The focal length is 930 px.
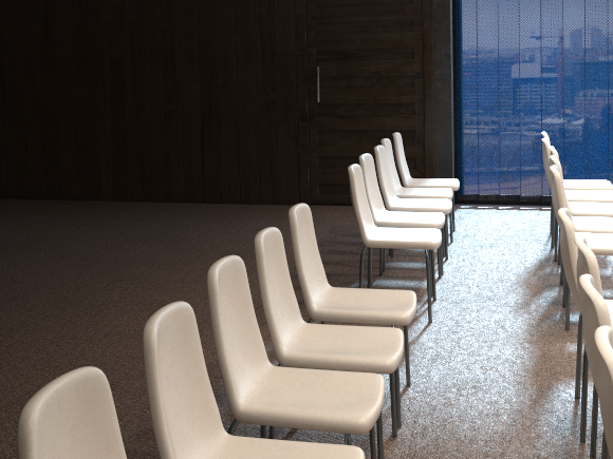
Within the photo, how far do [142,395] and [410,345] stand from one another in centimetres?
154

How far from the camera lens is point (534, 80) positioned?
30.9 ft

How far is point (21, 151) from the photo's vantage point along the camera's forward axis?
34.5 ft

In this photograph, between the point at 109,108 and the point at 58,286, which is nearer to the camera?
the point at 58,286

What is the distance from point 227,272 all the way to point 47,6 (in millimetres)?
7865

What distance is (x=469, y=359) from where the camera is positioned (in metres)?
4.99

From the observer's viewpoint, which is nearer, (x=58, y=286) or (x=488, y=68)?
(x=58, y=286)

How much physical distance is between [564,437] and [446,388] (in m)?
0.68

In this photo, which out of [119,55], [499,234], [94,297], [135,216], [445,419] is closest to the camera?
[445,419]

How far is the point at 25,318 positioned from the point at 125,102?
15.8 ft

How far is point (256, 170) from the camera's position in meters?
9.96

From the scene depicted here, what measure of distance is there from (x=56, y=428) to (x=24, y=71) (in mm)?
9021

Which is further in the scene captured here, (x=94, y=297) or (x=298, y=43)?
(x=298, y=43)

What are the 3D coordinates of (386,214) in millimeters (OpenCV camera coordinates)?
(551, -111, 6578)

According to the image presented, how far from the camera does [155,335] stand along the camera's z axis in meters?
2.42

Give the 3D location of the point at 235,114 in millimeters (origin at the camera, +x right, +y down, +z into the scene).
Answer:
(-764, -1236, 9886)

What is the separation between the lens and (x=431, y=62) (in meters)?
9.37

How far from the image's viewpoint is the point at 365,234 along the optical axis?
5.67m

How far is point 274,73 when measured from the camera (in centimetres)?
971

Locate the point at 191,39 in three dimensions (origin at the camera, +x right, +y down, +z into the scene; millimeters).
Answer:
(-1237, -2056, 9837)

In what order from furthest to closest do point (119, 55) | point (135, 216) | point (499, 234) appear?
point (119, 55), point (135, 216), point (499, 234)

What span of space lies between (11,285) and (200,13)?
170 inches

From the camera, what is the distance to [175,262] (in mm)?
7279
